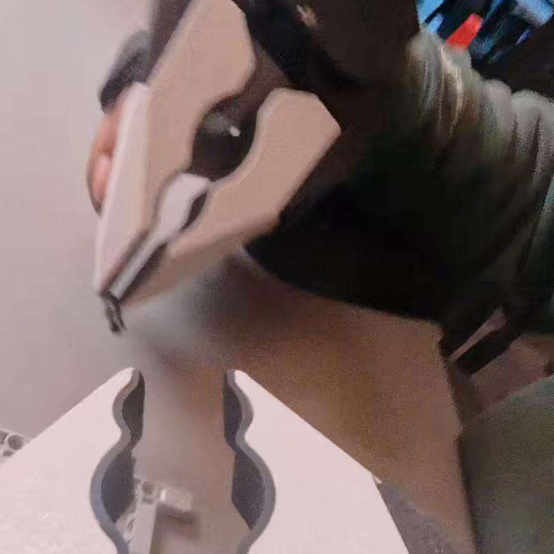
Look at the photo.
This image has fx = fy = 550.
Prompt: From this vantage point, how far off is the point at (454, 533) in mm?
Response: The range from the camera to the point at (454, 533) is 269mm.

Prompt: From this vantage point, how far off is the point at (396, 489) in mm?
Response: The range from the camera to the point at (396, 489) is 92mm.

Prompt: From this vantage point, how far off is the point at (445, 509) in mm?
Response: The range from the camera to the point at (445, 509) is 280mm.

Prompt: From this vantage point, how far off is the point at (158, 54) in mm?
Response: The range from the camera to the point at (158, 54) is 191mm.

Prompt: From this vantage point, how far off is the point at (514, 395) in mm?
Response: The range from the camera to the point at (514, 395) is 340mm.

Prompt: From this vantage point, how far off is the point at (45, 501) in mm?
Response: The range from the camera to the point at (45, 501) is 79mm.

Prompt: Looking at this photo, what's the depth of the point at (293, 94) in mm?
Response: The estimated depth of the point at (293, 94) from the camera is 215mm.

